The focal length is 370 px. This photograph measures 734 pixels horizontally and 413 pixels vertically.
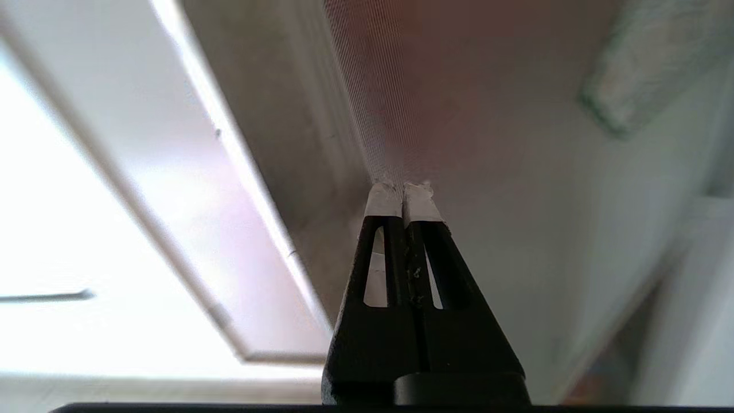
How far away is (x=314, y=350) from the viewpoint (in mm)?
1361

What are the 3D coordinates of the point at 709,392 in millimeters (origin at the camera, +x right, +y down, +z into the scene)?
(609, 331, 667)

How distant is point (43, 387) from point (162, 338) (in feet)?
3.502

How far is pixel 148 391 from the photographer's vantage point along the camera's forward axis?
172.6cm

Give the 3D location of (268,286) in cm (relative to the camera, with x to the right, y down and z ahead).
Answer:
(-32.3, 25.1, 119.1)

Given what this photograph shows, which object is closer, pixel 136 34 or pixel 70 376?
pixel 136 34

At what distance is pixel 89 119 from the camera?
920 mm

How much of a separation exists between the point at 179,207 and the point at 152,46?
1.433ft

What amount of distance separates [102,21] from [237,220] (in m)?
0.537

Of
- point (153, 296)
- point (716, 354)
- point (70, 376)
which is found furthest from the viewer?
point (70, 376)

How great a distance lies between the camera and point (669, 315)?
2.307 ft

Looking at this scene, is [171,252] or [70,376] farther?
[70,376]

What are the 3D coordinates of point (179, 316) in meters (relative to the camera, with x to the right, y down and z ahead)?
(-0.672, 0.383, 1.314)

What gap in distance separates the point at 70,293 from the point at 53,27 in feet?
3.593

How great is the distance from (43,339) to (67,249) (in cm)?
72.8

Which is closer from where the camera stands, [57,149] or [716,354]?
[716,354]

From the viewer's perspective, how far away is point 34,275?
4.732ft

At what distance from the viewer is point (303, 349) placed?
1.374 metres

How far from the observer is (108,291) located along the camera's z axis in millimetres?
1293

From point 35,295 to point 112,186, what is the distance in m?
0.921

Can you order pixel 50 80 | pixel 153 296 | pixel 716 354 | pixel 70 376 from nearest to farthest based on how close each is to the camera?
pixel 716 354 → pixel 50 80 → pixel 153 296 → pixel 70 376

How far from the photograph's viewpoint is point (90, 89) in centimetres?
87.1

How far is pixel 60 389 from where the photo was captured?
1866mm
